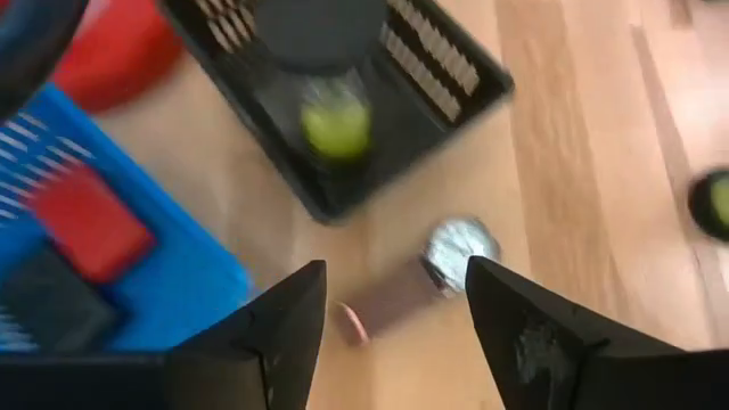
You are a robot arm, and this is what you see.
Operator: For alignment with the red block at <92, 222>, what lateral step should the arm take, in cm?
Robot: left by 15.3 cm
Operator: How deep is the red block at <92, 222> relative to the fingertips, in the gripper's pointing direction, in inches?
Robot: 3.1 in
